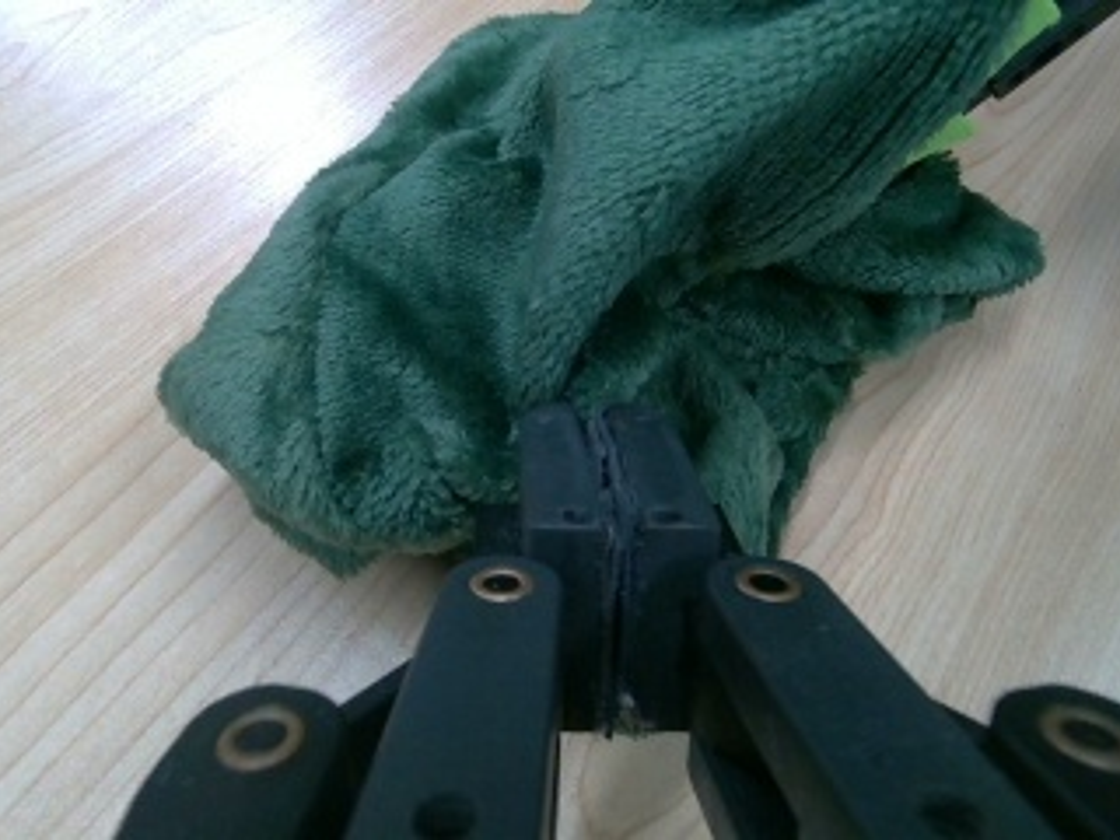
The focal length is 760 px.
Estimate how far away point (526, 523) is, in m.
0.081
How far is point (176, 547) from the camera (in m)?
0.161
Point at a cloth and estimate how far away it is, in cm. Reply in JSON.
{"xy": [631, 218], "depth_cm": 9.6}
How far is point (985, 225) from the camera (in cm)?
15.5
